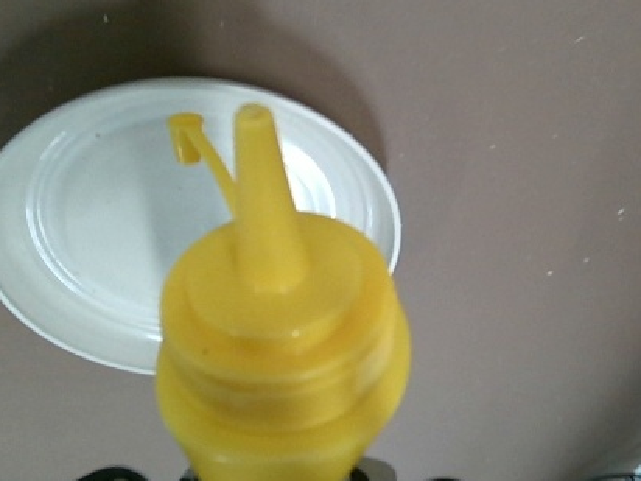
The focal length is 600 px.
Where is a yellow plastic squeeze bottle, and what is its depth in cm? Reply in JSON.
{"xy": [274, 338], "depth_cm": 9.5}
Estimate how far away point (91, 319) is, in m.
0.329
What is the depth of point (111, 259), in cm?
31.3
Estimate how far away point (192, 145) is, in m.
0.262
